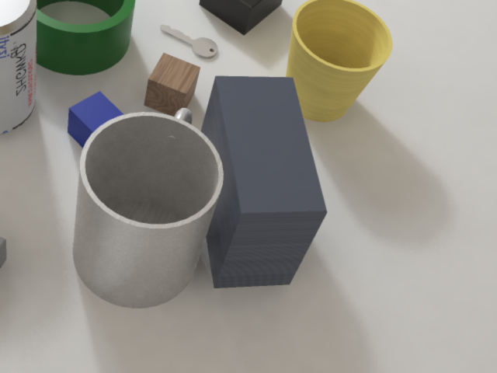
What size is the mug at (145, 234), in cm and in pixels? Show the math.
Physical span ≈ 13.3 cm
Endpoints: (140, 308), (156, 112)
Apparent span = √((156 - 140)² + (308 - 112)²) = 197 px
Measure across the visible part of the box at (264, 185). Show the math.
Physical span ≈ 14.6 cm
Endpoints: (260, 77), (269, 285)
Apparent span = √((269 - 260)² + (285 - 77)²) = 208 px
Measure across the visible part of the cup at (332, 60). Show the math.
Physical span ≈ 7.4 cm
Endpoints: (288, 55), (380, 66)
Apparent span = √((380 - 288)² + (66 - 55)²) = 93 px
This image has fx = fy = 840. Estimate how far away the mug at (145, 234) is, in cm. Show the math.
Distance from the camera = focal length × physical span / apparent span = 840 × 13.3 / 197 = 56.7 cm
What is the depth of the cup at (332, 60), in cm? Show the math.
Distance from the camera = focal length × physical span / apparent span = 840 × 7.4 / 93 = 66.8 cm
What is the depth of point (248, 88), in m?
0.572
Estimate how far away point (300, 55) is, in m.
0.646
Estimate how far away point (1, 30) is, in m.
0.541
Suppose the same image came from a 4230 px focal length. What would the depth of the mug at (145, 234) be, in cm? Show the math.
Distance from the camera = focal length × physical span / apparent span = 4230 × 13.3 / 197 = 285.6 cm
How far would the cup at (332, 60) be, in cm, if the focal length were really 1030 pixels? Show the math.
Distance from the camera = focal length × physical span / apparent span = 1030 × 7.4 / 93 = 82.0 cm
